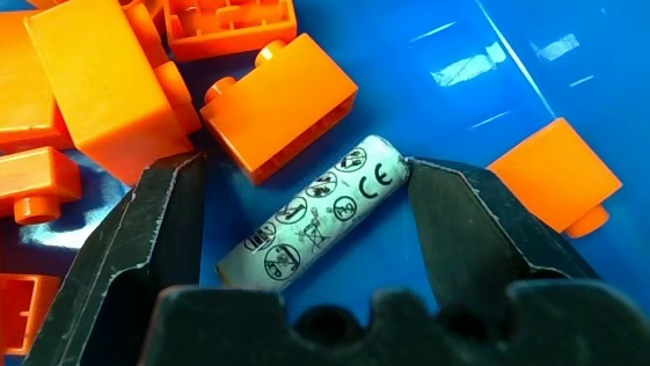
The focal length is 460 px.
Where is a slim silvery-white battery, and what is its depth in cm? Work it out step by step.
Location: (316, 210)
Edge pixels: (295, 197), (334, 244)
Span in pixels = sqrt((334 - 295)^2 + (244 - 197)^2) = 61 px
True span ≈ 1.3 cm
Depth = focal length * true span / span in pixels = 460 * 1.3 / 61 = 9.8 cm
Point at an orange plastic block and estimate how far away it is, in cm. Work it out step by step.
Location: (279, 108)
Edge pixels: (252, 68), (311, 143)
Span in pixels = sqrt((311 - 252)^2 + (143 - 68)^2) = 95 px
True span ≈ 2.1 cm
Depth = focal length * true span / span in pixels = 460 * 2.1 / 95 = 10.2 cm
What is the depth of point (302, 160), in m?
0.111
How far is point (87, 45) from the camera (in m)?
0.088
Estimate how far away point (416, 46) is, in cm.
12.0
